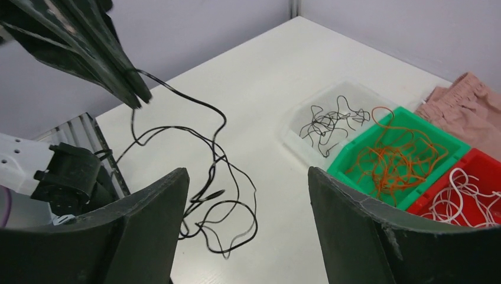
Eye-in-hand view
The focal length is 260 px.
Prompt: Is the red tray at pixel (477, 163) located at the right of the gripper, in this picture?
Response: yes

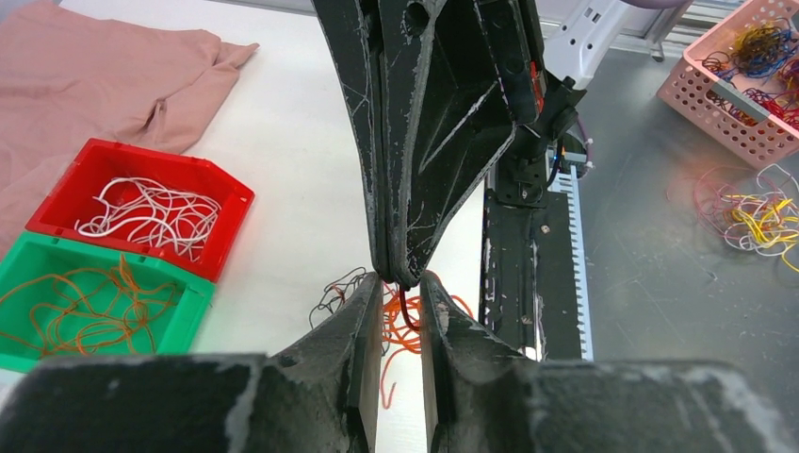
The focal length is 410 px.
Prompt: Is the bright green tray at pixel (42, 255) located at the right of the gripper, in this picture?
Response: no

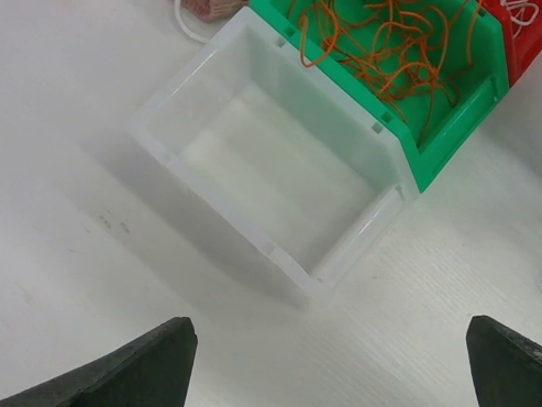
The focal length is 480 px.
Prompt: Is the red tray at pixel (524, 46) located at the right of the gripper, in this picture?
Response: yes

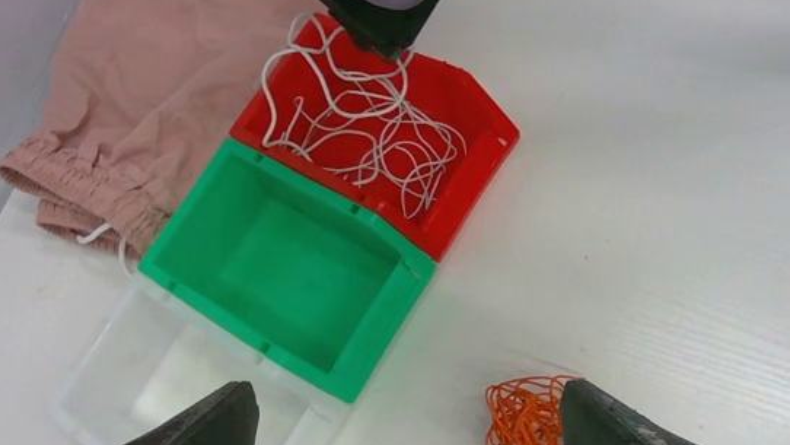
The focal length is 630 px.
Prompt: Is the red tray at pixel (445, 94) located at the right of the gripper, in this picture?
Response: yes

